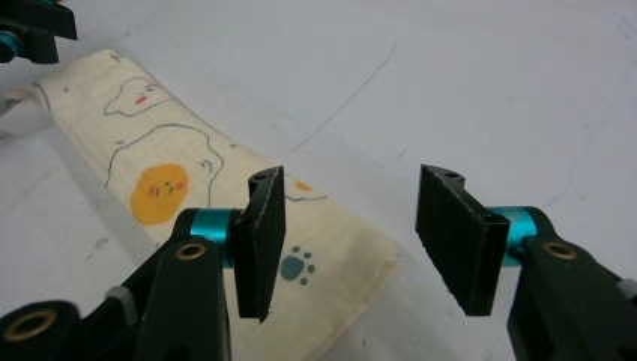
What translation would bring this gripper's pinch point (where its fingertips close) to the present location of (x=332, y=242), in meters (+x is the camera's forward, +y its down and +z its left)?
(0.022, 0.019, 0.003)

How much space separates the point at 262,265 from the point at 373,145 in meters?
0.131

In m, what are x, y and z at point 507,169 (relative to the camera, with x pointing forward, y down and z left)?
(0.166, -0.006, -0.097)

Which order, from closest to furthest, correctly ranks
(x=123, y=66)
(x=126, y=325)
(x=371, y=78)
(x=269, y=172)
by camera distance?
(x=126, y=325) < (x=269, y=172) < (x=371, y=78) < (x=123, y=66)

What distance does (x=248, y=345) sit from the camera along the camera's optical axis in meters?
0.117

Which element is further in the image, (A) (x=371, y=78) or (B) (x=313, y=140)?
(A) (x=371, y=78)

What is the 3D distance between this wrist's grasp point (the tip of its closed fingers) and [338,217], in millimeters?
33

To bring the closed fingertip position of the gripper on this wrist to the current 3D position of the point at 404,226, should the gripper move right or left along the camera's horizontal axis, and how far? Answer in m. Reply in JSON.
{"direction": "right", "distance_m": 0.034}

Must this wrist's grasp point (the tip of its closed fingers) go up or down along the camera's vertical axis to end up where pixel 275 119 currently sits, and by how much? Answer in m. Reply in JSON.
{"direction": "up", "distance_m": 0.048}

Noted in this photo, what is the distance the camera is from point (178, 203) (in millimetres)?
163

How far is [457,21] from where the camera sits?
0.241 m

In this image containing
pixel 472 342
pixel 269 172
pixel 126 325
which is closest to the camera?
pixel 126 325

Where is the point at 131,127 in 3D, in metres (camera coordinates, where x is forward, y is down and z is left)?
(0.205, -0.033, 0.117)

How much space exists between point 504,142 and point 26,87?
34.6 cm

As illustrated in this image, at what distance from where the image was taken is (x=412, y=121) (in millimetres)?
197

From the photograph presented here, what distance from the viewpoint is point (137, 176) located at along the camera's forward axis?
0.585ft

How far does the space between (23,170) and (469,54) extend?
0.342 m

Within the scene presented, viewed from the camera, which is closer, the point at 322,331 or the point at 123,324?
the point at 123,324

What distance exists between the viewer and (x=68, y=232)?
206mm

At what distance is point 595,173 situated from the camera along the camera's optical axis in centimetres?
15.5

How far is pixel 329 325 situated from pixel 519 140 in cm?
14.0

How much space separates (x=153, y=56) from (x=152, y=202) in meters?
0.202

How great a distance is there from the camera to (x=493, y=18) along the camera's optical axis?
234 millimetres

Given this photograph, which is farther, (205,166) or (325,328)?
(205,166)

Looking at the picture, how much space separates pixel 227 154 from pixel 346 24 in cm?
16.3

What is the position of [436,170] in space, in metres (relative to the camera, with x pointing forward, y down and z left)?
(0.097, -0.003, -0.035)

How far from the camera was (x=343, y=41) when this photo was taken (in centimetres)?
25.6
